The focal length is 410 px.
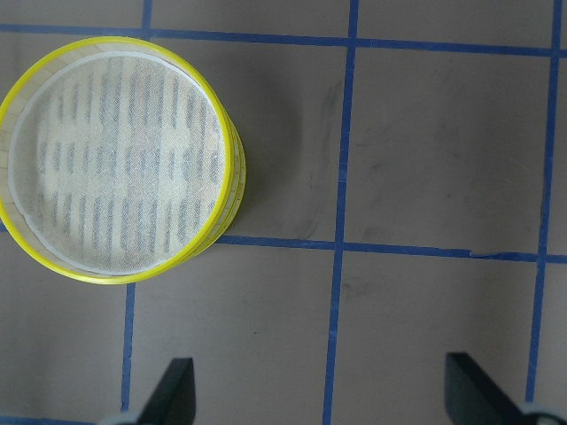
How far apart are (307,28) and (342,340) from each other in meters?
0.369

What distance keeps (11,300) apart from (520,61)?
0.666 meters

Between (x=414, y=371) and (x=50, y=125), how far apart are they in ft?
1.554

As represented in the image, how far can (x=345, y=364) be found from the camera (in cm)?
48.7

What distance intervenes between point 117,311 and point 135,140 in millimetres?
219

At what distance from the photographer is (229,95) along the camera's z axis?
18.93 inches

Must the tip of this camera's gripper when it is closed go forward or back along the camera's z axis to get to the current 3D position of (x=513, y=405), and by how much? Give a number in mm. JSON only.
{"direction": "back", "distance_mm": 47}

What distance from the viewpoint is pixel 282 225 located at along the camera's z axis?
1.587 feet

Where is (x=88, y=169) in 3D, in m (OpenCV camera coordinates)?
(-0.193, -0.039, 0.394)

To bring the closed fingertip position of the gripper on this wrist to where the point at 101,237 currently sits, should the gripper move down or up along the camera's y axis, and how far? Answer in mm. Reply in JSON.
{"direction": "up", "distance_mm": 33}

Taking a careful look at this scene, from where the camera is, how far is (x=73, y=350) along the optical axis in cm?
49.3

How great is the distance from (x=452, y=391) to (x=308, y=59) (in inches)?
16.34

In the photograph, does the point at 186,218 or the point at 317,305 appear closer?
the point at 186,218

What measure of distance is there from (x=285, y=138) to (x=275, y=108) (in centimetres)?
3.7

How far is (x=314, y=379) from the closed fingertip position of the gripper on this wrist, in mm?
358

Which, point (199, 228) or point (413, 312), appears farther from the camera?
point (413, 312)

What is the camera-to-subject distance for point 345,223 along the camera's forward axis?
48.2cm

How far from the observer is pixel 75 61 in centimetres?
38.0

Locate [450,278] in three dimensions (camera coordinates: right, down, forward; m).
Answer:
(0.190, 0.081, 0.481)

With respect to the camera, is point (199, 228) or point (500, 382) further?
point (500, 382)

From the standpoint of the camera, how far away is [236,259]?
1.594ft

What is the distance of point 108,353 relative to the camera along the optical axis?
1.614ft

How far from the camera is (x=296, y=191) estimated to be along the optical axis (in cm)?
48.2

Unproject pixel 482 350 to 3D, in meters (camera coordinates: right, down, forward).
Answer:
(0.229, 0.166, 0.483)

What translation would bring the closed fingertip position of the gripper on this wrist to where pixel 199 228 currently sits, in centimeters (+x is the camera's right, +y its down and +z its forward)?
(-9.6, -4.2, 23.4)
